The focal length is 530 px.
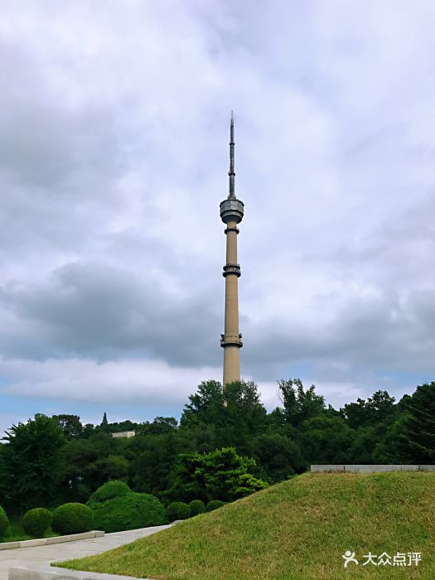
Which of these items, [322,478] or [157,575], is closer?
[157,575]

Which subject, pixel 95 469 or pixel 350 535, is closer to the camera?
pixel 350 535

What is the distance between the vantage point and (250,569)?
373 inches

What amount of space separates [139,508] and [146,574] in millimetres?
14041

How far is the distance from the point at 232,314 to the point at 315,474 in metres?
55.3

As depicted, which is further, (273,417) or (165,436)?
(273,417)

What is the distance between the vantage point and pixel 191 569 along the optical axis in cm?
986

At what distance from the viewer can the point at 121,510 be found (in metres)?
22.6

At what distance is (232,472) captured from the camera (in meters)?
29.9

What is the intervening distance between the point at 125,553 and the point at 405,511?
6102 mm

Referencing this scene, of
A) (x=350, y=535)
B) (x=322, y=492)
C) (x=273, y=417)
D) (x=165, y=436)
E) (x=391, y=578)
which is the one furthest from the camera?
(x=273, y=417)

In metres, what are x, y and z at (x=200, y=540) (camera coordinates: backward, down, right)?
(-11.36, 5.42, -0.38)

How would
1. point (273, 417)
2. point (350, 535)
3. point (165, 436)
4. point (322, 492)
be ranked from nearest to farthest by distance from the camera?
1. point (350, 535)
2. point (322, 492)
3. point (165, 436)
4. point (273, 417)

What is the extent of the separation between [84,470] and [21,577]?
36.5 m

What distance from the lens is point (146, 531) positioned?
822 inches

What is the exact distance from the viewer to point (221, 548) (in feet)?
35.0

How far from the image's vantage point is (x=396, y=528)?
32.9ft

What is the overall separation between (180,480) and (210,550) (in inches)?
893

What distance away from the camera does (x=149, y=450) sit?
44.4 metres

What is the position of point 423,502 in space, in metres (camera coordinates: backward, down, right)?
(-10.80, 4.37, 4.24)

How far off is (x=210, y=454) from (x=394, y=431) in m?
16.5

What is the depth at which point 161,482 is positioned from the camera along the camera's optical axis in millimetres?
38938

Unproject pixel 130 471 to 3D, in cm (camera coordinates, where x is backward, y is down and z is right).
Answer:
(-4359, 1509, -722)
